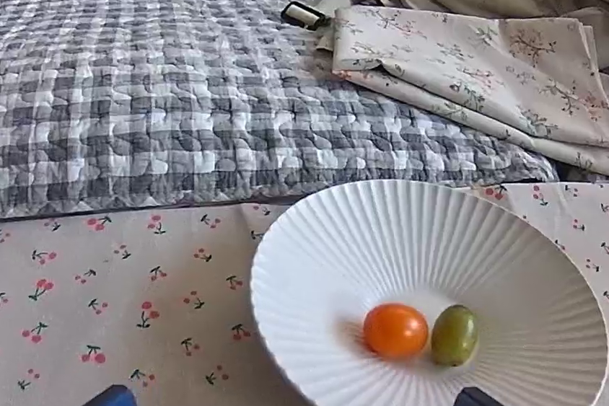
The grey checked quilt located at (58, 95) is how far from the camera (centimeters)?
about 38.5 centimeters
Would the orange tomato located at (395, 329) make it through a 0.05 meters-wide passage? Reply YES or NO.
YES
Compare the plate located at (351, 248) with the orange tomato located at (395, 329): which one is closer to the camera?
the orange tomato
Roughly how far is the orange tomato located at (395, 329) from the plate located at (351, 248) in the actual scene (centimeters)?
about 7.3 centimeters
